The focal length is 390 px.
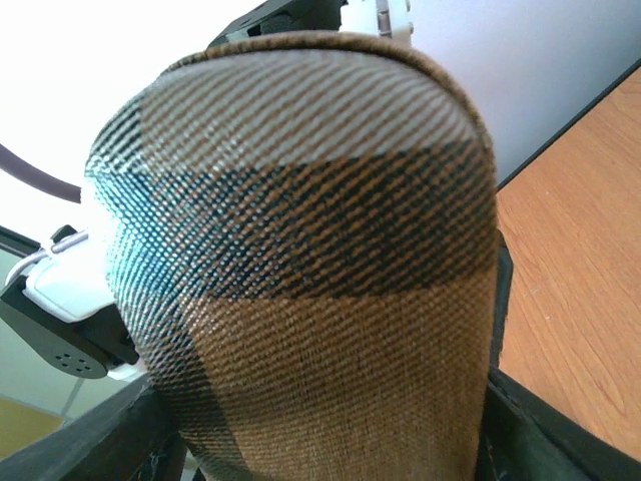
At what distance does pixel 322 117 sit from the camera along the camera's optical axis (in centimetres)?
5.4

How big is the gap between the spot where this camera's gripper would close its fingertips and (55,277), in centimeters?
29.4

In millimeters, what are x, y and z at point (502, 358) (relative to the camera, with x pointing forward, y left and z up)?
(404, -189, -124)

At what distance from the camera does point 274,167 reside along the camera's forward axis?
0.174ft

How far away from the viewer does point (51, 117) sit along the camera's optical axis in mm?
559

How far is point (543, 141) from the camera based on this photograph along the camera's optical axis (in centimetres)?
56.9

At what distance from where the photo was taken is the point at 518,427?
0.070m

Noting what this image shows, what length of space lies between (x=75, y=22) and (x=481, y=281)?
1.954 feet

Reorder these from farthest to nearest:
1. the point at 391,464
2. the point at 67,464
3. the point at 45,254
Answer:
the point at 45,254 → the point at 391,464 → the point at 67,464

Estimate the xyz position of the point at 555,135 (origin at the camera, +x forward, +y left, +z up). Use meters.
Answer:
(0.505, -0.306, 0.134)

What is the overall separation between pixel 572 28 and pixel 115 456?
61.0cm

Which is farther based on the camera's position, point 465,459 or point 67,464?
point 465,459

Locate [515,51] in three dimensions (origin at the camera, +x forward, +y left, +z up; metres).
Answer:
(0.495, -0.249, 0.239)

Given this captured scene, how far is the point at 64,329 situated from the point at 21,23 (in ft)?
1.323

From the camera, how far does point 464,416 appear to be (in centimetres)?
7.2

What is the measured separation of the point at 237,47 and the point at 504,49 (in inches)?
21.41

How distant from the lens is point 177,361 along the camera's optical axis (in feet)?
0.222

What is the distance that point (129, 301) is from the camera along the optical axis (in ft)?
0.219

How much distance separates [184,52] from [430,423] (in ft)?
1.767

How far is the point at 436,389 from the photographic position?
68mm

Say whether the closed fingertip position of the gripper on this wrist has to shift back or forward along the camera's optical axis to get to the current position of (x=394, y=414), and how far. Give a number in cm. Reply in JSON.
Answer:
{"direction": "back", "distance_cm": 2.6}

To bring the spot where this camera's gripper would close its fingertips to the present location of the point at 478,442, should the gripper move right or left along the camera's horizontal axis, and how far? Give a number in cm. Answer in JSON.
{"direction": "right", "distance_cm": 3.1}

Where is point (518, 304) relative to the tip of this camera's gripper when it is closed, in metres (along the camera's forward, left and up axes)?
(0.323, -0.212, -0.038)

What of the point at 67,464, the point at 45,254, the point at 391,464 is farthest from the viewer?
the point at 45,254

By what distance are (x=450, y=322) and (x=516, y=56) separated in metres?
0.554

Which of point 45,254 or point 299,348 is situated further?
point 45,254
